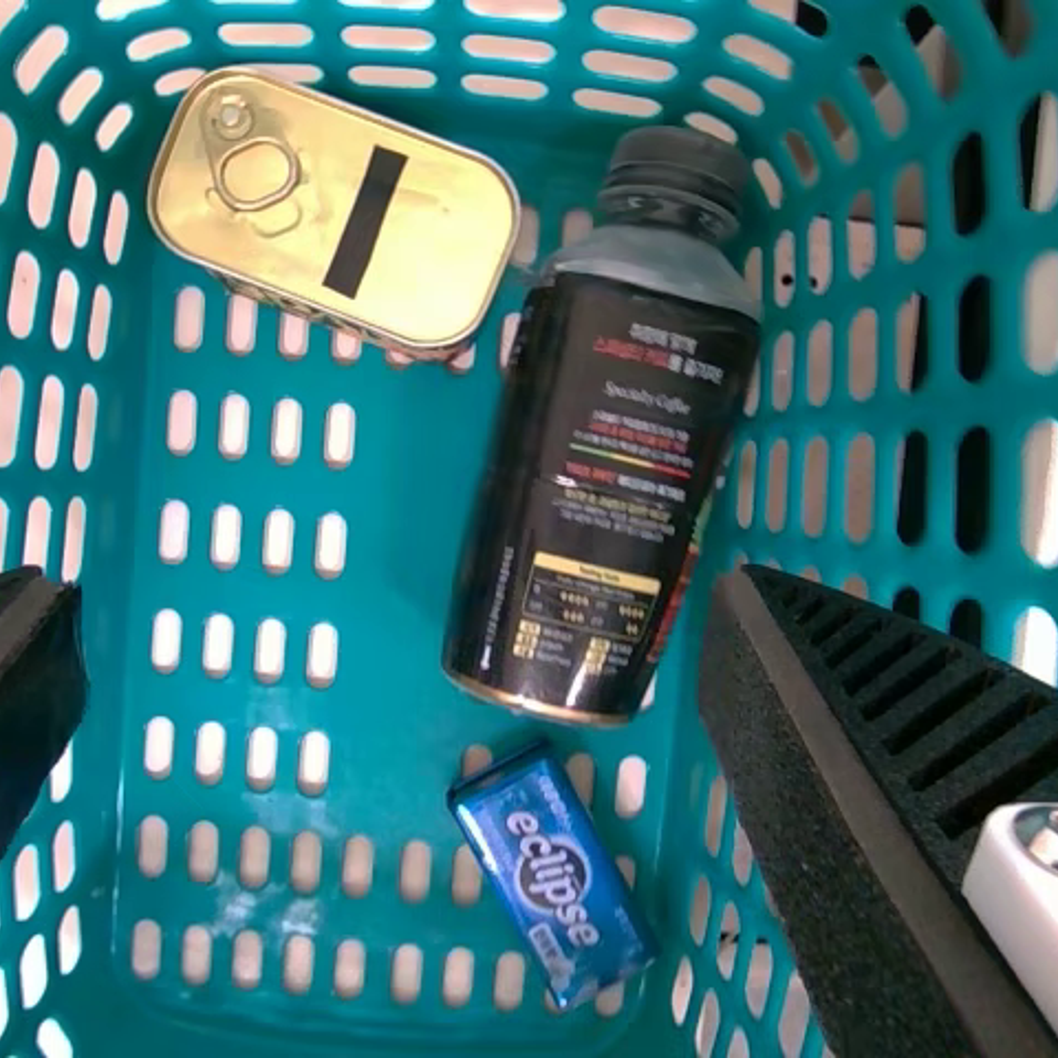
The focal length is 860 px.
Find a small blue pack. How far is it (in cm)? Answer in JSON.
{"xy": [556, 876], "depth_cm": 27.3}
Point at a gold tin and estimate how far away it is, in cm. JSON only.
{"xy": [243, 210], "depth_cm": 24.1}
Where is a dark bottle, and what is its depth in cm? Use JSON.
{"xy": [607, 441], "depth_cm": 22.4}
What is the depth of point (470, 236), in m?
0.240
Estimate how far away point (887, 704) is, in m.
0.088
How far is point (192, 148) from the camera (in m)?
0.240
